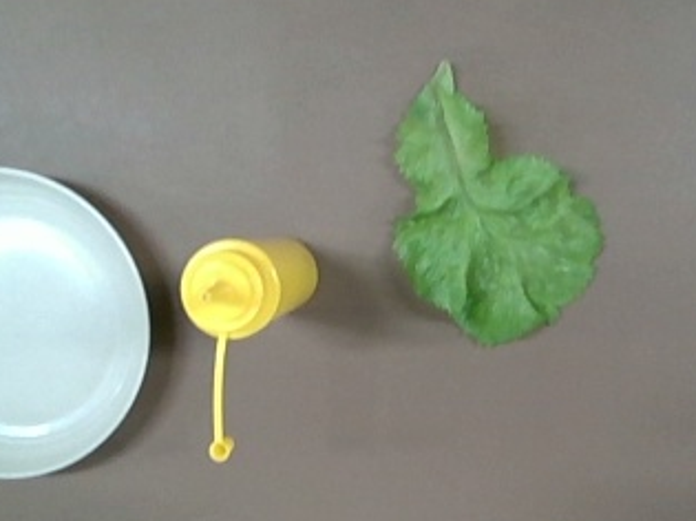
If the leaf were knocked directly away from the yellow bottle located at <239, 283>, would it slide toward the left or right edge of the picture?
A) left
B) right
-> B) right
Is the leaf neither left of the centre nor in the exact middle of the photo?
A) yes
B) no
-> A) yes
